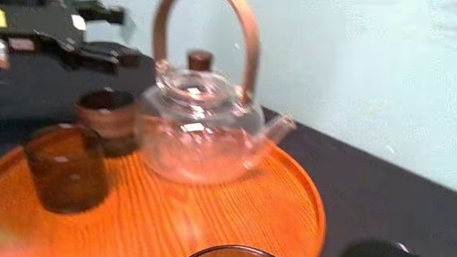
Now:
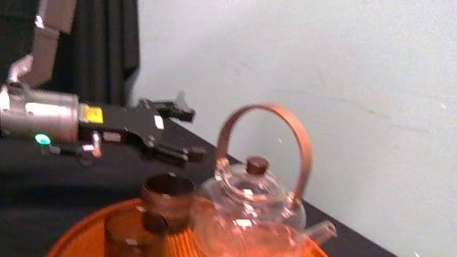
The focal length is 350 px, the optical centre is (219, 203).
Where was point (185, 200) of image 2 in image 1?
[126, 114]
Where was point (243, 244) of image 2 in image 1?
[197, 153]
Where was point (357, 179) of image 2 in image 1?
[322, 74]
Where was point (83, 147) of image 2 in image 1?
out of view
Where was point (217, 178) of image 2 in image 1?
[159, 84]
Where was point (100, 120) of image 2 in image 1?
[2, 24]
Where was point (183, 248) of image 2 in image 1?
[132, 168]
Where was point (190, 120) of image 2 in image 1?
[122, 22]
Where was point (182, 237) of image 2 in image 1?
[130, 158]
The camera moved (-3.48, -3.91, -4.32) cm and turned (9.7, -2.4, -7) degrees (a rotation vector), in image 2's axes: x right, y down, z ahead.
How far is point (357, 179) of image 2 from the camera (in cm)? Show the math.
Same point in image 1: (322, 74)
Lens distortion: small
Corrected for the turn = (322, 74) rotated by (-9.7, 2.4, 7) degrees = (344, 150)
Parallax in y = 150 - 179 = -29 px
Pixels from centre = 150 - 203 = -53 px
Depth = (focal length * move down - pixels from centre * move ahead) / parallax = (350 * (-3.91) - (-53) * (-4.32)) / (-29) = (-1368.5 - 228.96) / (-29) = -1597.46 / (-29) = 55.1 cm
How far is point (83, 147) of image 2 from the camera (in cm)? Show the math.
Same point in image 1: out of view, so can't triangulate
Estimated depth ≈ 38.8 cm
